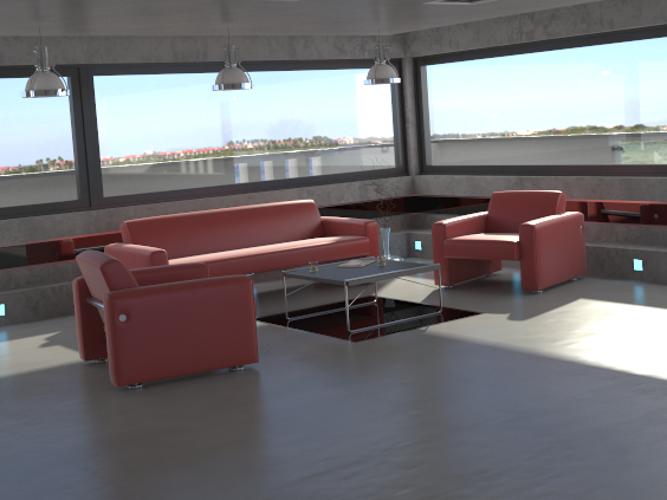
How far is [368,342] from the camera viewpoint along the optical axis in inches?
322

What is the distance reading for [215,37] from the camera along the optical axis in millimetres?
11529

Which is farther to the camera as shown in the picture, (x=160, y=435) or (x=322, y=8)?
(x=322, y=8)

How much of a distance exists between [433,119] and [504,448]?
8167 millimetres

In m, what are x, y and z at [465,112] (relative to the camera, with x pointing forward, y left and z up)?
(12.60, -1.60, 1.66)

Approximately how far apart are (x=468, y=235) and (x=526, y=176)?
69.0 inches

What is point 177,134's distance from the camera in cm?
1150

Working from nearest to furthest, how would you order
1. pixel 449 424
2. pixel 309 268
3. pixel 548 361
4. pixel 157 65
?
1. pixel 449 424
2. pixel 548 361
3. pixel 309 268
4. pixel 157 65

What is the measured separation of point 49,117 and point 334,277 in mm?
3759

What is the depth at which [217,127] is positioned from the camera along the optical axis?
11.8 m

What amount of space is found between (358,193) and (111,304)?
6084 millimetres

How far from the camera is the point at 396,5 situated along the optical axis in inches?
337

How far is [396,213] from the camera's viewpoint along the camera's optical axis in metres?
13.2

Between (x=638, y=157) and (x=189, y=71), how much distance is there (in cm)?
488

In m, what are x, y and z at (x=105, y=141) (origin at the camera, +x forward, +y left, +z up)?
(11.03, 2.37, 1.14)

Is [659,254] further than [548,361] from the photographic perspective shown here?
Yes

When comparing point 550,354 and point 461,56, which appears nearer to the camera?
point 550,354

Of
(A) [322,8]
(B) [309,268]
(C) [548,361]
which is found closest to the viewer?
(C) [548,361]

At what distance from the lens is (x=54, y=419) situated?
6616 millimetres

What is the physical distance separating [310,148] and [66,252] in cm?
326

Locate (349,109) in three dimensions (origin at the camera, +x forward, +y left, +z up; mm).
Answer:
(12820, -198, 1729)

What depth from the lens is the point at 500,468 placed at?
5.09 metres

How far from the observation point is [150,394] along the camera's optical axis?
7.05 metres
